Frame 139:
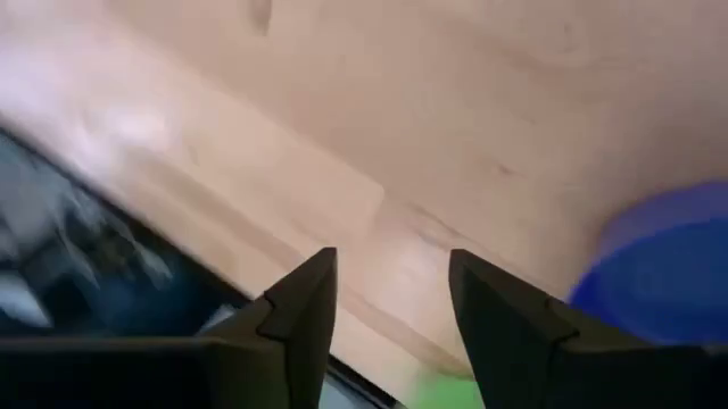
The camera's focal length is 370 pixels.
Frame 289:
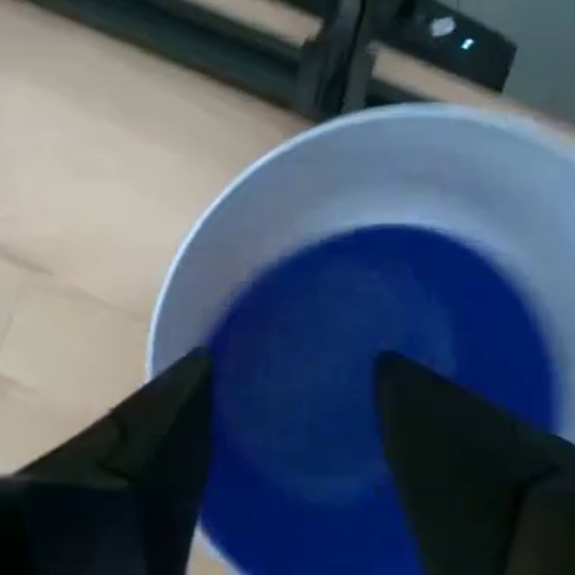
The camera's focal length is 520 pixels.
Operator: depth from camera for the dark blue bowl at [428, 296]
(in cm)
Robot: 19.1 cm
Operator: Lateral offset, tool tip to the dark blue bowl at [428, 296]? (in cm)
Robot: Right by 5.5 cm
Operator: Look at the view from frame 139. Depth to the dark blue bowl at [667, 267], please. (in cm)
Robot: 17.1 cm
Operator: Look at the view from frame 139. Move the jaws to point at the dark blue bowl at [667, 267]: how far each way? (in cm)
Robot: Right by 13.1 cm, down by 3.2 cm
